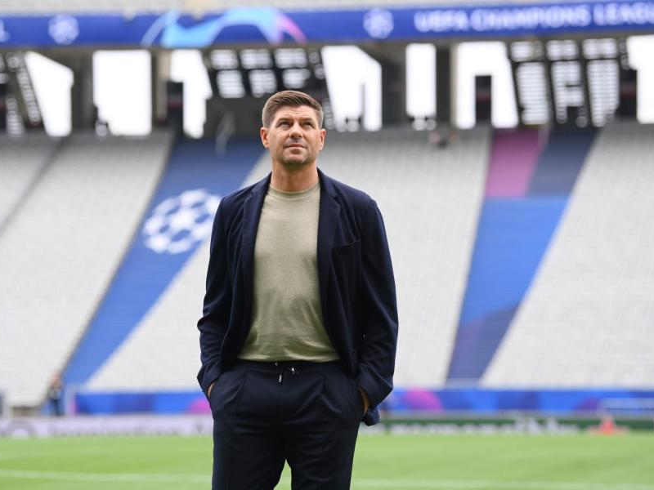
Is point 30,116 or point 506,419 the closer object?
point 506,419

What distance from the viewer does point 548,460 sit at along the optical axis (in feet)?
65.9

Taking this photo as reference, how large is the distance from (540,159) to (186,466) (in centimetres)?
2640

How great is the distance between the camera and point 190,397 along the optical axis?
3344cm

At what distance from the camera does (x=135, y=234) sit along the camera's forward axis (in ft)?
139

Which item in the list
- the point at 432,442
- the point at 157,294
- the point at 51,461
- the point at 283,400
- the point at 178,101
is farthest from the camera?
the point at 178,101

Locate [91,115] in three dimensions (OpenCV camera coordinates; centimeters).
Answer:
(-858, -471, 4982)

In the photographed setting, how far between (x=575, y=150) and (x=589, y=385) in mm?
12449

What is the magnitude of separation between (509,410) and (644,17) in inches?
582

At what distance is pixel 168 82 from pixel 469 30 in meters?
12.4

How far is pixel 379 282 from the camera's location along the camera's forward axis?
568 centimetres

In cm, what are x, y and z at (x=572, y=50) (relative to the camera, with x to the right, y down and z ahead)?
(821, -652, 4577)

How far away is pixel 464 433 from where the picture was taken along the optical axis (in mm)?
30028

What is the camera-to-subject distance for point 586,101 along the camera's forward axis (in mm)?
47239

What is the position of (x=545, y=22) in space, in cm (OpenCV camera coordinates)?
(658, -670, 4121)

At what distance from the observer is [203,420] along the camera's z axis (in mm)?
30050

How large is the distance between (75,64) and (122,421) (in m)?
23.2

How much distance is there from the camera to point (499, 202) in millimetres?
41525

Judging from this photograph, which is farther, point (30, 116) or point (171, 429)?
point (30, 116)

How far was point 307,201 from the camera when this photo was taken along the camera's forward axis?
18.5ft

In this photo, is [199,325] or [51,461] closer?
[199,325]

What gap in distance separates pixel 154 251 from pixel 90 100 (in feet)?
35.1

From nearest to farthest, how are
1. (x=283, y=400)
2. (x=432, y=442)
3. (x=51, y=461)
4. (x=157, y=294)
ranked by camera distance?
1. (x=283, y=400)
2. (x=51, y=461)
3. (x=432, y=442)
4. (x=157, y=294)
